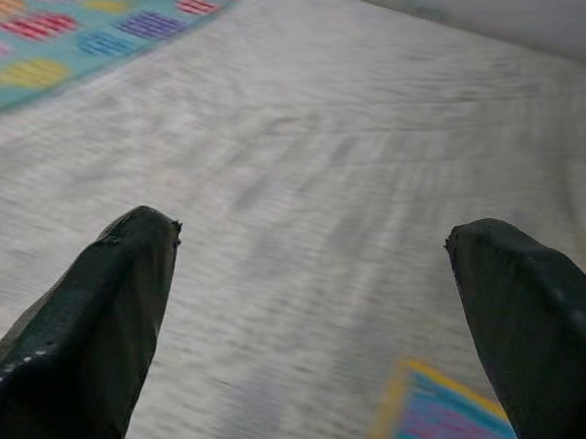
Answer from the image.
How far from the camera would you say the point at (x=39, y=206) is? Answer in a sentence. From the lens, the point at (x=39, y=206) is about 54.5 centimetres away.
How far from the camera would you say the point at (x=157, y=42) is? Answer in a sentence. From the lens, the point at (x=157, y=42) is about 93.6 centimetres away.
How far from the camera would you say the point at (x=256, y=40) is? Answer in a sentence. From the lens, the point at (x=256, y=40) is about 100.4 centimetres away.
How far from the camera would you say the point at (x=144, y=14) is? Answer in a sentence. From the lens, the point at (x=144, y=14) is about 102.6 centimetres away.
